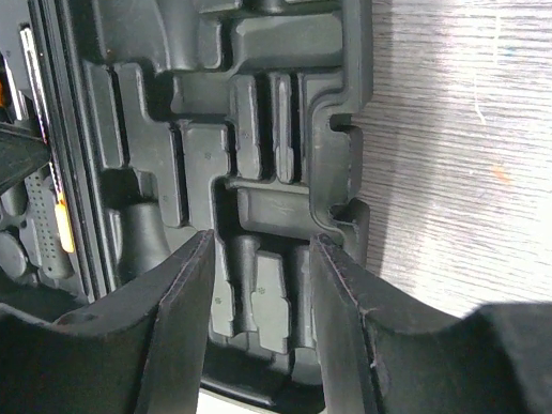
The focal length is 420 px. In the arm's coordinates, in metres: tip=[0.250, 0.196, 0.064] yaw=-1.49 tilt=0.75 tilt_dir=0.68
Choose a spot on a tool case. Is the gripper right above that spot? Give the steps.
Tool case: at (195, 61)
Going straight down, the gripper lands at: (307, 207)
Error right in the image ≈ -0.052 m
Error up in the image ≈ 0.061 m
Image right, in the arm's axes = (cos(yaw), sin(yaw)) = (cos(-1.49), sin(-1.49)) = (0.081, -0.997)
Image up, in the arm's axes = (-sin(yaw), cos(yaw)) = (0.997, 0.081)
Move = error right · image right + error up · image up = -0.052 · (0.081, -0.997) + 0.061 · (0.997, 0.081) = (0.057, 0.057) m
Target = tip + move = (0.250, 0.196) + (0.057, 0.057) = (0.307, 0.253) m
Length of the move = √(0.057² + 0.057²) = 0.081 m
Lined up (within 0.02 m)? 0.081 ≥ 0.02, so no
